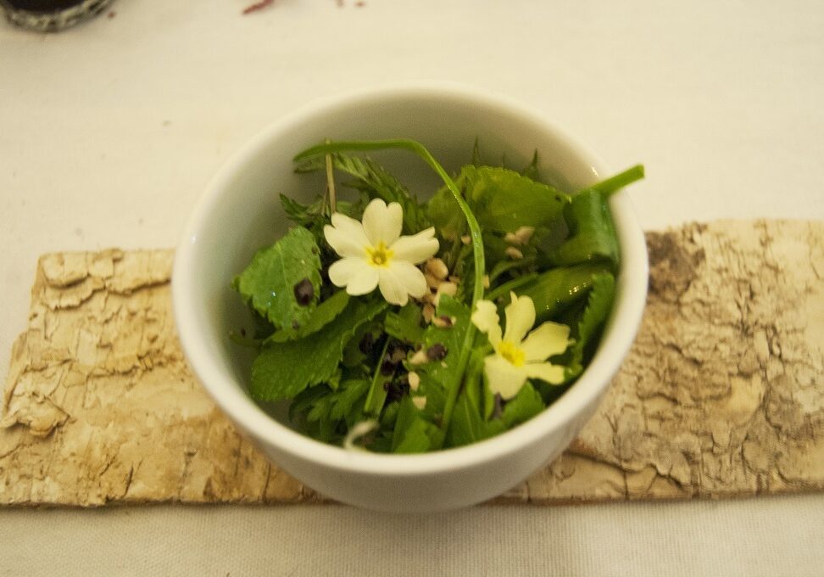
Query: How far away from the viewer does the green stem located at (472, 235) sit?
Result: Roughly 0.235 meters.
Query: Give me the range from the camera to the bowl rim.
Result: Roughly 0.194 meters.
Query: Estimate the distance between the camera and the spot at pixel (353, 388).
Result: Roughly 0.231 meters.
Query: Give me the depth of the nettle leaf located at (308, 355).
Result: Roughly 0.234 meters.
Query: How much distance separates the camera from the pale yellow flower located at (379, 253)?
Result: Roughly 0.242 meters.
